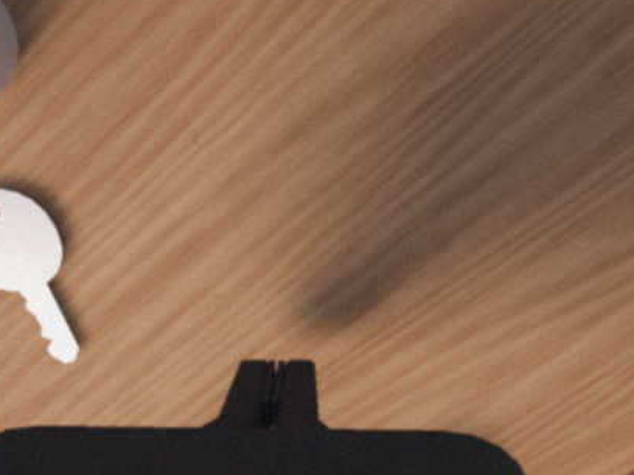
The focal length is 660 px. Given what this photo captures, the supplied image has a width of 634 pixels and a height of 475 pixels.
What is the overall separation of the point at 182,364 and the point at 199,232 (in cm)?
4.0

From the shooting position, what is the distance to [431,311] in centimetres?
17.3

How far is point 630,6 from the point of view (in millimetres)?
146

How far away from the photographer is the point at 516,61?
0.494ft

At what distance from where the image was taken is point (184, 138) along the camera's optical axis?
0.16 meters

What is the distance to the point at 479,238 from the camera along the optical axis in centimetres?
16.6

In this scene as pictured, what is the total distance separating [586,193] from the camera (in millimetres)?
160

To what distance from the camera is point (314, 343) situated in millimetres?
179

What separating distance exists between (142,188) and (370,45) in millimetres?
64

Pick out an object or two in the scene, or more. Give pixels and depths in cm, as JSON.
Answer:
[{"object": "key", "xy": [17, 255], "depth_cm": 17.0}]

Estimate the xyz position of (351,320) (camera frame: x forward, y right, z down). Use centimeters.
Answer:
(17.5, 0.9, 2.2)

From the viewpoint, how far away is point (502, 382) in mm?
180

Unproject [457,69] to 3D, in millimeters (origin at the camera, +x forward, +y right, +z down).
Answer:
(152, 32, -38)
